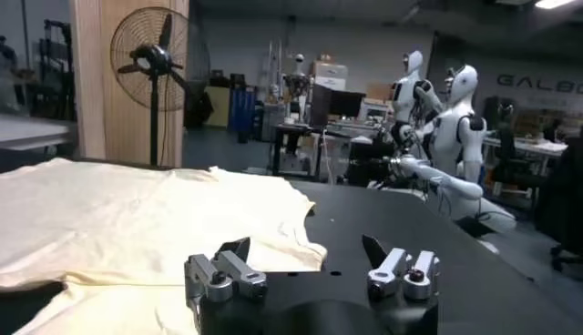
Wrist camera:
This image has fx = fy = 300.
Question: how far away is the shirt at pixel <137, 218> from the camera in this shot
Answer: approx. 0.427 m

Question: How far would I have to move to get from the black table at pixel <428, 228> to point <158, 266> in a straight line?
Answer: approx. 0.424 m

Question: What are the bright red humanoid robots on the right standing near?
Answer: The humanoid robots on the right are white and black, not bright red, and they are near the desks and the dark table.

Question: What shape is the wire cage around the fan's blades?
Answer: The fan's cage is round.

Question: Need depth of point <516, 316> from the camera.
Answer: approx. 0.308 m

Question: Is it point <158, 266> or the black table at pixel <428, 228> that's farther from the camera?
Answer: the black table at pixel <428, 228>

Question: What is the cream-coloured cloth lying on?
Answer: The cloth is lying on a dark table.

